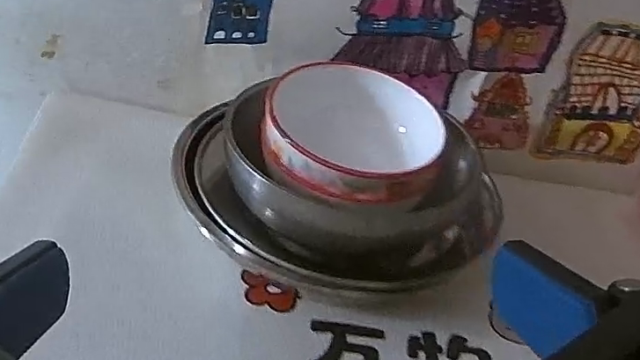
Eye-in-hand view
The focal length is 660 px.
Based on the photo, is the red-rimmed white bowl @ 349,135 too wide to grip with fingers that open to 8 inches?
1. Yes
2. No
2. No
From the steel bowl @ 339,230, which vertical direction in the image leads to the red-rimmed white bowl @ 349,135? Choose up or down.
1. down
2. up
2. up
